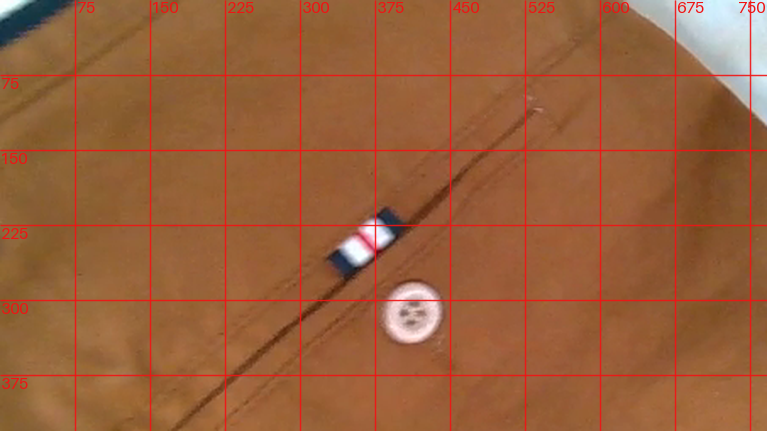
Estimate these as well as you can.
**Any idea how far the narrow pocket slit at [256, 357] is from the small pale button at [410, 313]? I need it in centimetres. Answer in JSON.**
{"answer_cm": 4}

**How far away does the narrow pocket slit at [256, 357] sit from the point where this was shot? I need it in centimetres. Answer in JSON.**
{"answer_cm": 15}

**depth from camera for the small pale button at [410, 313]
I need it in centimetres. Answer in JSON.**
{"answer_cm": 16}

